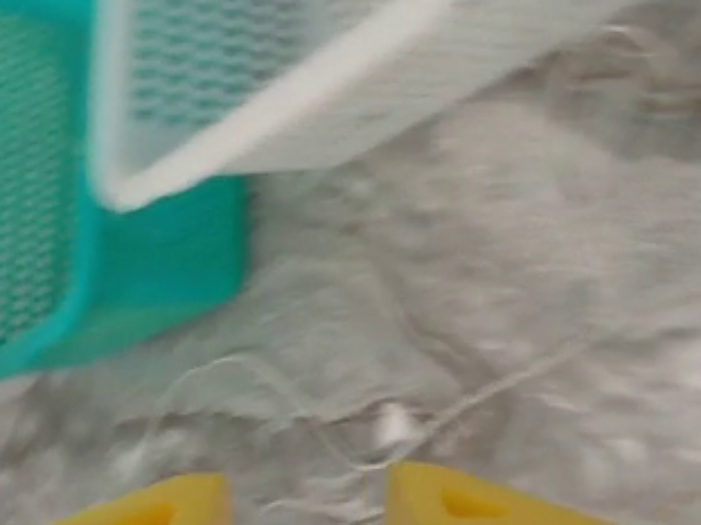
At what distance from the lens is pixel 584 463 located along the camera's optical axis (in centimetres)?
28.8

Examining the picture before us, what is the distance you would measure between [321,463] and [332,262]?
8.8 cm

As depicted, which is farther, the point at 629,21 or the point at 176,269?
the point at 176,269

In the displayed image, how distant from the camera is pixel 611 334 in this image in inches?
11.34

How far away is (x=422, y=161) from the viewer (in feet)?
1.212

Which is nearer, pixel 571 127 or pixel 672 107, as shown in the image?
pixel 672 107

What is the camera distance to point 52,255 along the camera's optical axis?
602 millimetres

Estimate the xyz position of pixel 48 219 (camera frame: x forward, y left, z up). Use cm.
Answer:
(60.8, 21.3, 3.0)

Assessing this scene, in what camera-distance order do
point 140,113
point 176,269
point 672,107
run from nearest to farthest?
point 672,107, point 140,113, point 176,269

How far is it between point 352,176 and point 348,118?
0.082 m

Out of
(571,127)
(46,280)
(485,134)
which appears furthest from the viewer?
(46,280)

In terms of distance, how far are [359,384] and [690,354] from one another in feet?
0.487

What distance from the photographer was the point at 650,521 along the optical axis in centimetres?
26.9

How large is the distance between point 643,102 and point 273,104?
12.2 centimetres

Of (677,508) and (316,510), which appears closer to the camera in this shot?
(677,508)

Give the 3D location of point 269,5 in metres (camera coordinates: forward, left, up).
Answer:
(0.425, 0.040, 0.127)

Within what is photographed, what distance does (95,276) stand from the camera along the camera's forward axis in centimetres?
36.7

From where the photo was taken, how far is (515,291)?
1.054ft

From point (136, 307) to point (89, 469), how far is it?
20.2 centimetres

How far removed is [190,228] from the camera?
1.393 ft

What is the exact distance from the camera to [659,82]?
28.8cm

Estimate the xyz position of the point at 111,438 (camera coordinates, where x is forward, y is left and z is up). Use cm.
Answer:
(54.5, 14.7, -10.7)

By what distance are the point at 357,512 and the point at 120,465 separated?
0.218 m
